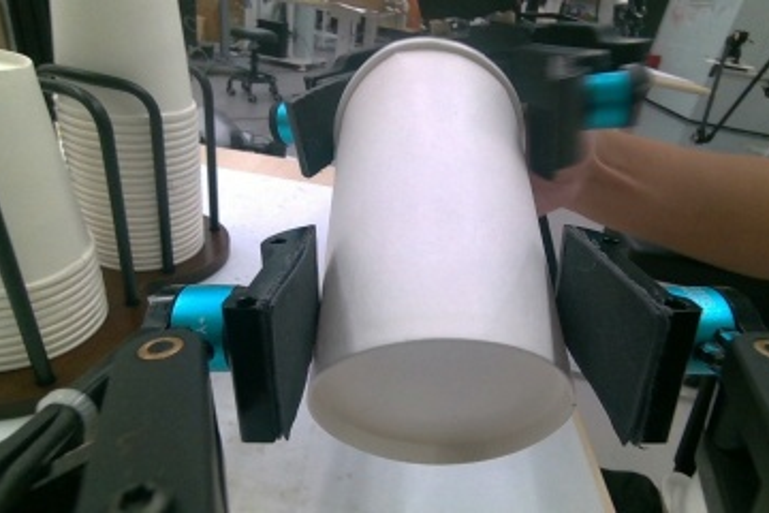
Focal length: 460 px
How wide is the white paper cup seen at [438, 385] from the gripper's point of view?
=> 4.6 centimetres
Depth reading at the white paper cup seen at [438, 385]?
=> 8.7 centimetres
